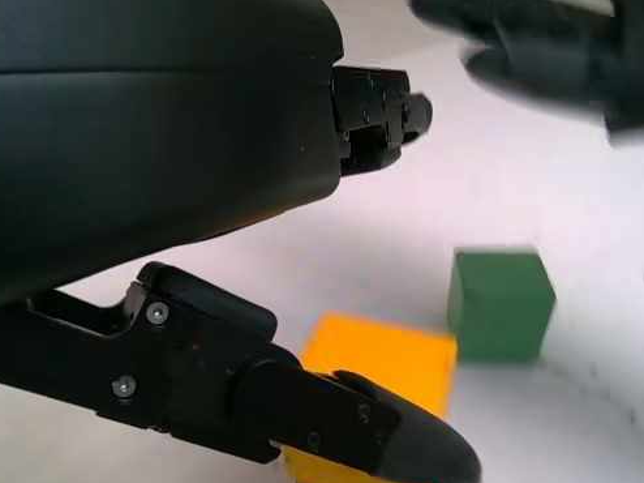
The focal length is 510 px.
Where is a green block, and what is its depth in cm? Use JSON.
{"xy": [501, 299], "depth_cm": 24.8}
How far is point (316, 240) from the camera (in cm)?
36.6
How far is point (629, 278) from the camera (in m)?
0.32
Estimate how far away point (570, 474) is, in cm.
23.1
